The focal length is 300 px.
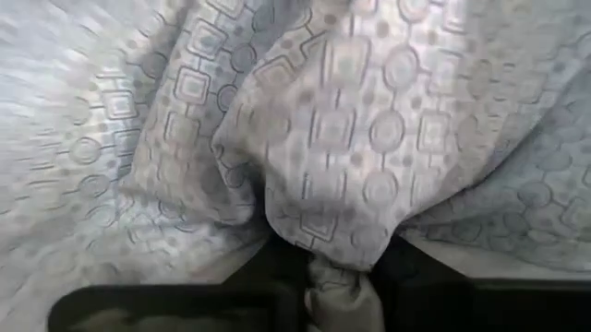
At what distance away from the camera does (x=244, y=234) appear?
0.308 feet

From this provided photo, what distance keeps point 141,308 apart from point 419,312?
0.042m

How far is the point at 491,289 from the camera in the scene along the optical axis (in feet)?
0.113

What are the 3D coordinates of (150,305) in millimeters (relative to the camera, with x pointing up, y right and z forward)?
(-16, -17, 34)

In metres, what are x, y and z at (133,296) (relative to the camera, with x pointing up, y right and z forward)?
(-0.015, -0.019, 0.034)

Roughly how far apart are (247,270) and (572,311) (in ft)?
0.165

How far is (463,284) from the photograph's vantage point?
0.127ft

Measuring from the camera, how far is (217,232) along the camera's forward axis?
0.093 meters

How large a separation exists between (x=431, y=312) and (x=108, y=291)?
0.147 feet

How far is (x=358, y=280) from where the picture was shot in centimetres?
7.2

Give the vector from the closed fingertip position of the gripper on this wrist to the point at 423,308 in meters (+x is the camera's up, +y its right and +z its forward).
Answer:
(-0.005, 0.009, -0.061)

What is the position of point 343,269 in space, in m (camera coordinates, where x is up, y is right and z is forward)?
(-0.025, 0.010, 0.073)

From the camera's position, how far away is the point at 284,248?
7.1cm

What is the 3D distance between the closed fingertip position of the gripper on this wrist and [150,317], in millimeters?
80

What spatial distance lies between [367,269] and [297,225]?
0.065 ft

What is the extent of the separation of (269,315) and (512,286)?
0.029 m

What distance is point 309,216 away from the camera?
0.072 m

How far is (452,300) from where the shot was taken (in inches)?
1.61

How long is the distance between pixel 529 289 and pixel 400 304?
2.6cm

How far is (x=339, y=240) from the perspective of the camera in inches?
2.82
